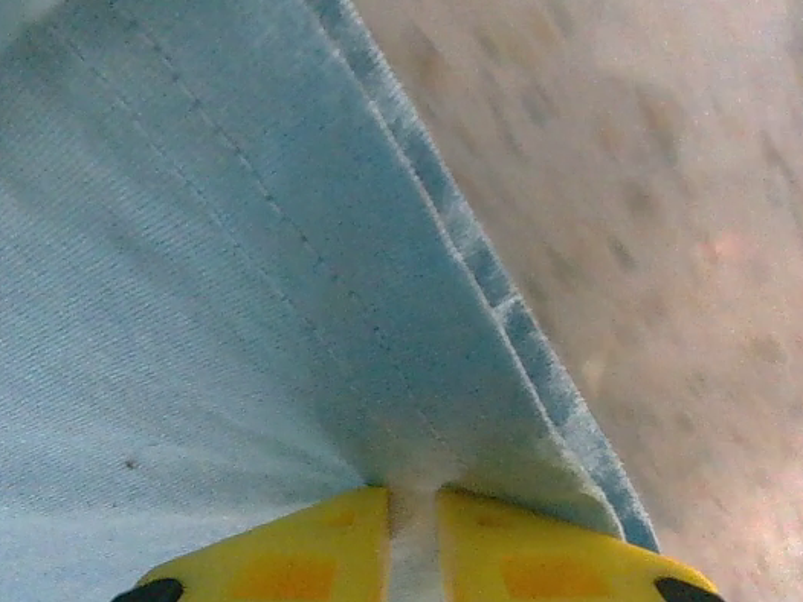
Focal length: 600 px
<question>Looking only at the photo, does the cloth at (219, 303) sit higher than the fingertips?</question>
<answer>yes</answer>
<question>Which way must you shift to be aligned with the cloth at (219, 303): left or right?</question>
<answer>left</answer>
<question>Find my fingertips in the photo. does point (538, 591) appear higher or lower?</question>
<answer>lower</answer>
